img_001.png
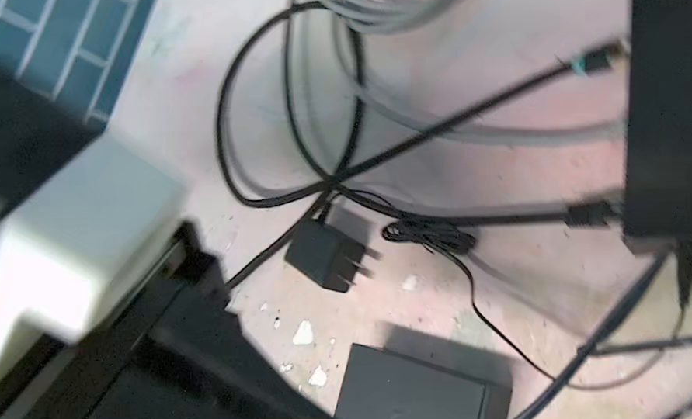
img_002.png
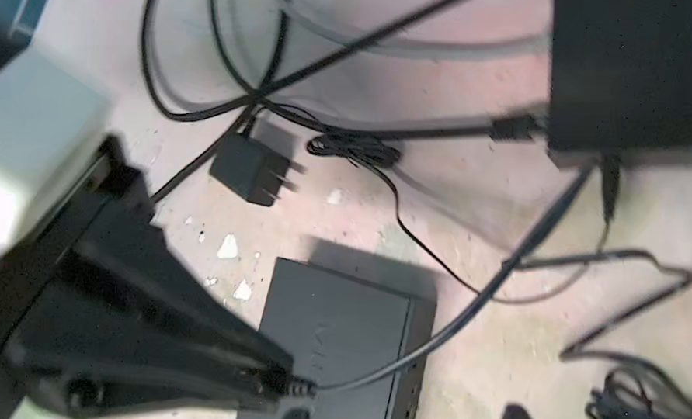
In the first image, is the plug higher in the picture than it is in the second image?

no

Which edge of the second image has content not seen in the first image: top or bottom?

bottom

